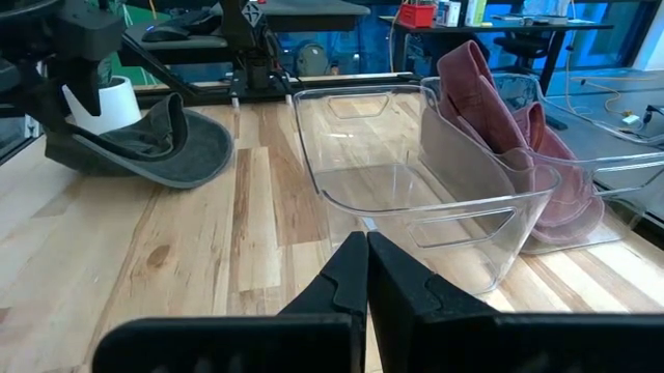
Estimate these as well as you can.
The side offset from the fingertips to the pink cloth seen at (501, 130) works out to 13.9 cm right.
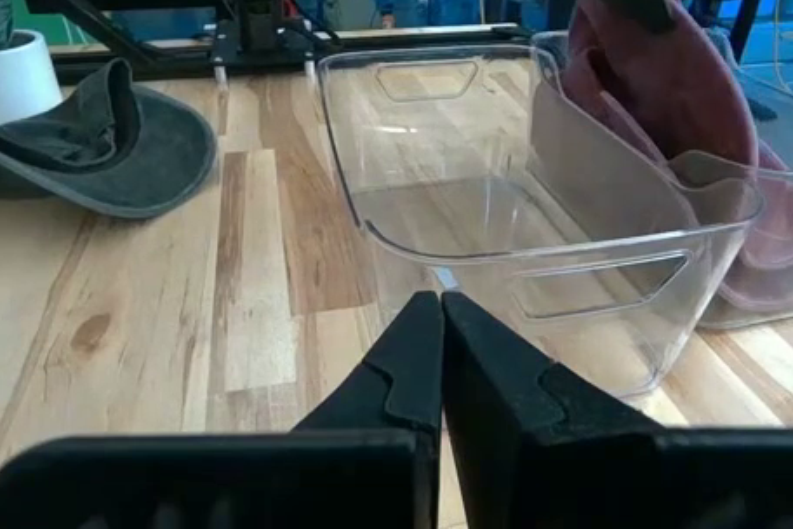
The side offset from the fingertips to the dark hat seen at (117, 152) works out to 23.9 cm left.
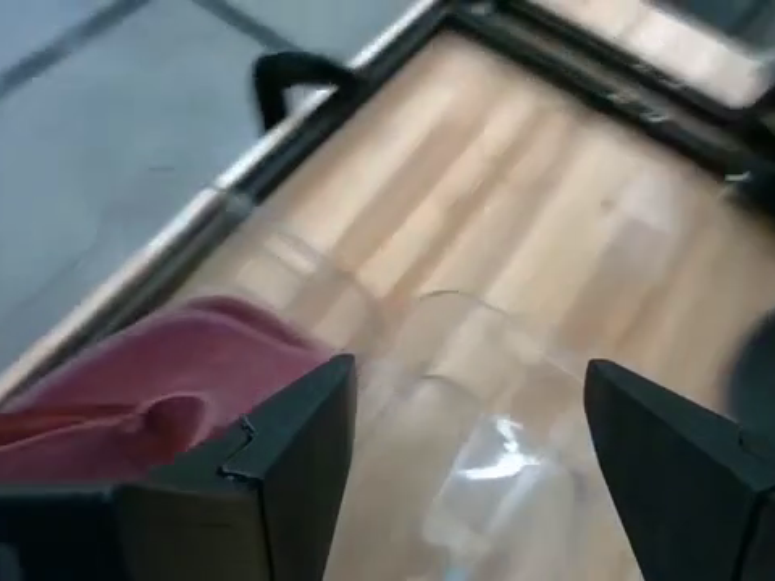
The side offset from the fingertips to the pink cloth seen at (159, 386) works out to 17.1 cm left.
